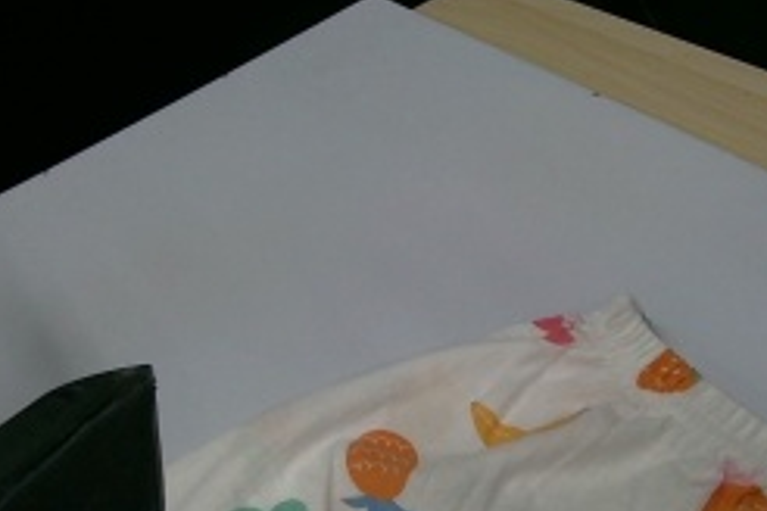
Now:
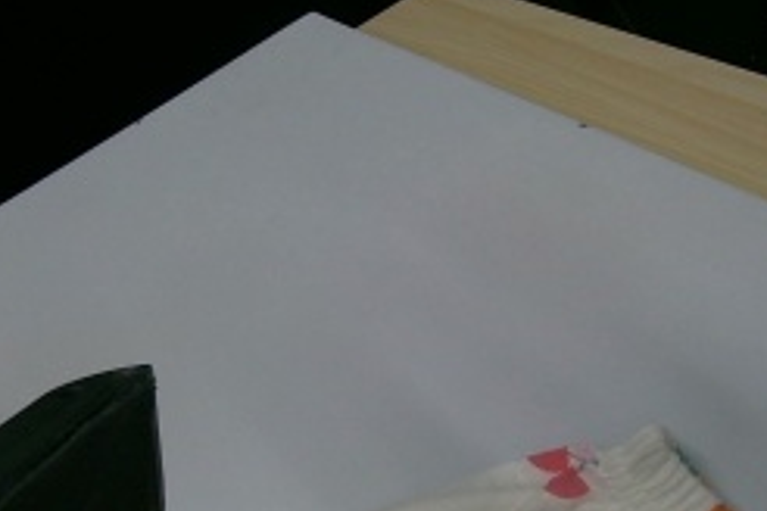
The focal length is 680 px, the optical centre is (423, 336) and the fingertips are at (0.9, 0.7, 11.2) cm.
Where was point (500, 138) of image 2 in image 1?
[527, 100]
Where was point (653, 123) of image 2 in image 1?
[655, 97]
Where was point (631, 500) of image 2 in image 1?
[605, 347]
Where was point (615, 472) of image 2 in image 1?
[595, 327]
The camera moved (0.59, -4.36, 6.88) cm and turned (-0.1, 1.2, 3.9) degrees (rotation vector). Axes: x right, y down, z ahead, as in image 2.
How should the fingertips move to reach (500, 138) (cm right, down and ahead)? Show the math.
Match in image 1: (527, 100)
Lens distortion: small
With the camera's turn undone = (527, 100) rotated by (0.1, -1.2, -3.9) degrees = (496, 93)
Shift in y = 93 − 138 = -45 px
Pixels from centre = 93 − 336 = -243 px
Depth = (focal length × move down − pixels from centre × move ahead) ÷ shift = (680 × (-4.36) − (-243) × 6.88) ÷ (-45) = (-2964.8 − (-1671.84)) ÷ (-45) = -1292.96 ÷ (-45) = 28.7 cm
Right of the camera = (x − centre x) × depth ÷ focal length = (500 − 423) × 28.7 ÷ 680 = 3.2 cm
Down from the camera = (y − centre y) × depth ÷ focal length = (138 − 336) × 28.7 ÷ 680 = -8.4 cm
From the fingertips = (right, down, depth) − fingertips = (3.2, -8.4, 28.7) − (0.9, 0.7, 11.2) = (2.3, -9.1, 17.5) cm
Between the fingers? no
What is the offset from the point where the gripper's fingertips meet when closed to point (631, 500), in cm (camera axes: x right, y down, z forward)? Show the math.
Match in image 1: (605, 347)
Lens distortion: small
With the camera's turn undone = (605, 347) rotated by (0.1, -1.2, -3.9) degrees = (590, 334)
Shift in y = 334 − 500 = -166 px
Pixels from centre = 334 − 336 = -2 px
Depth = (focal length × move down − pixels from centre × move ahead) ÷ shift = (680 × (-4.36) − (-2) × 6.88) ÷ (-166) = (-2964.8 − (-13.76)) ÷ (-166) = -2951.04 ÷ (-166) = 17.8 cm
Right of the camera = (x − centre x) × depth ÷ focal length = (631 − 423) × 17.8 ÷ 680 = 5.4 cm
Down from the camera = (y − centre y) × depth ÷ focal length = (500 − 336) × 17.8 ÷ 680 = 4.3 cm
From the fingertips = (right, down, depth) − fingertips = (5.4, 4.3, 17.8) − (0.9, 0.7, 11.2) = (4.5, 3.6, 6.6) cm
Between the fingers? no
